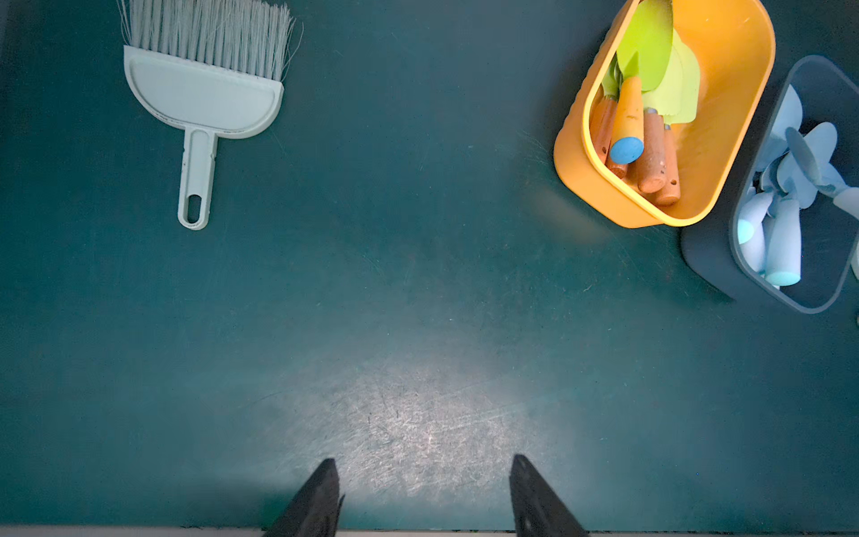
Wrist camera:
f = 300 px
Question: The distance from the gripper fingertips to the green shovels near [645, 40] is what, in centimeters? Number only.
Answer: 42.8

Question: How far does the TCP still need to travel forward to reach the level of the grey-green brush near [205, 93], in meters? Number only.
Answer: 0.234

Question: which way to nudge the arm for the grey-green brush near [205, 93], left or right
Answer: left

